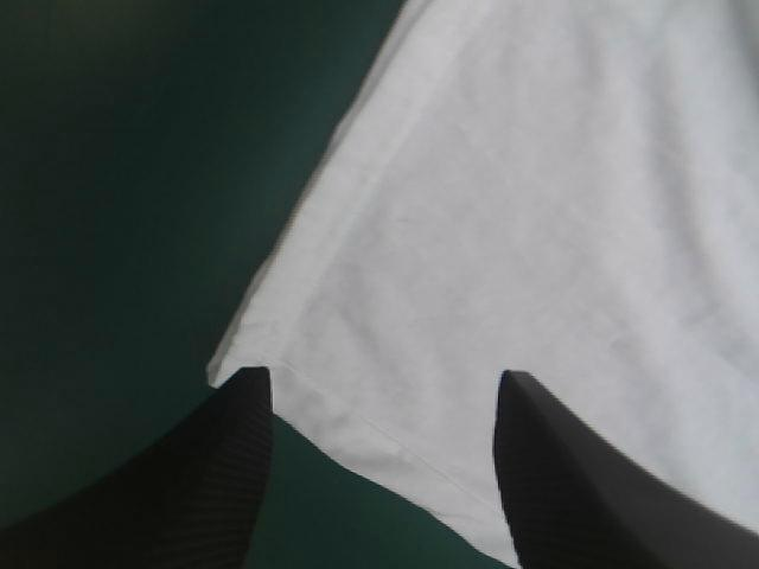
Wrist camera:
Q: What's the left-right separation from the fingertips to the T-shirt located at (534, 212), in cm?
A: right: 5.3
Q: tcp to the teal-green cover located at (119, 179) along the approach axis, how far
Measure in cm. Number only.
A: 10.6
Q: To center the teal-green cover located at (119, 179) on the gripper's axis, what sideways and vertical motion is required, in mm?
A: left: 95, up: 24
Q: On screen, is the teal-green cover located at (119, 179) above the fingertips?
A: yes
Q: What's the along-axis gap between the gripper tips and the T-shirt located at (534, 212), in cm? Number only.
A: 9.5
